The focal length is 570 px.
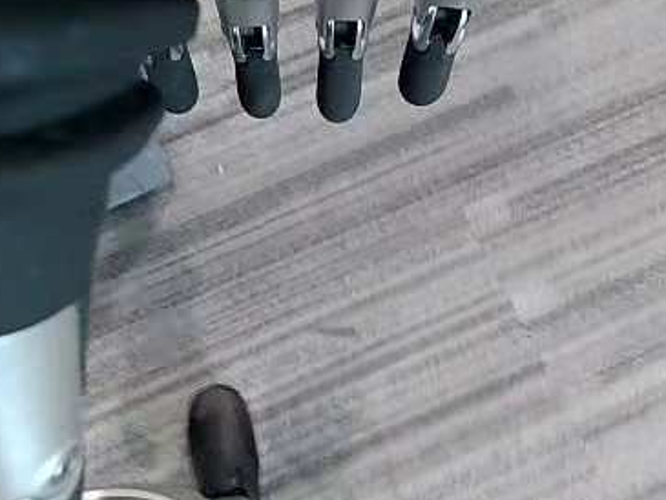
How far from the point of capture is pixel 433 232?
25.49 inches

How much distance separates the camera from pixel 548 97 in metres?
0.682

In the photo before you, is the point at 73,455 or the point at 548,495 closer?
the point at 73,455

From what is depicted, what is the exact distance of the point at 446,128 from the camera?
26.29 inches

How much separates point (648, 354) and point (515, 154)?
0.260 meters

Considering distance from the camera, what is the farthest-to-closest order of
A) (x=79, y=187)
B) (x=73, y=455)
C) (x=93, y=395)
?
1. (x=93, y=395)
2. (x=73, y=455)
3. (x=79, y=187)

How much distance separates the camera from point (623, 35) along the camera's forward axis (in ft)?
2.296

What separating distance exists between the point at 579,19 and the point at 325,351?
48.9 cm

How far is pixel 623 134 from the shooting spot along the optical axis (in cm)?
67.9

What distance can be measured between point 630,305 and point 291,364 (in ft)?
1.234

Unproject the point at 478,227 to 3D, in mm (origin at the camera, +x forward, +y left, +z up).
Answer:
(651, -161, 25)

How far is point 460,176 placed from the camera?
0.660m

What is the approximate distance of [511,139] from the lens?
67.1 cm

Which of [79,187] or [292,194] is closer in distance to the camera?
[79,187]

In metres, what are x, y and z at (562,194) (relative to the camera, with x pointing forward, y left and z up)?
(0.664, -0.256, 0.062)

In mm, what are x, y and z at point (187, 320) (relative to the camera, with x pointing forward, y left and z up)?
(616, 159, -76)

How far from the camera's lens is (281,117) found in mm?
659

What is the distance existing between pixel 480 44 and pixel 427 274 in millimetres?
282

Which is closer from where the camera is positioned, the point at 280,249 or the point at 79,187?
the point at 79,187

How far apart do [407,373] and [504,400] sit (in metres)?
0.107

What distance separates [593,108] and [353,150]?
0.281 metres

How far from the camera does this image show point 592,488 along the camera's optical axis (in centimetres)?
62.5

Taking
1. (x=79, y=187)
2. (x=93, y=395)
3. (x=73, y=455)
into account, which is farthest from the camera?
(x=93, y=395)
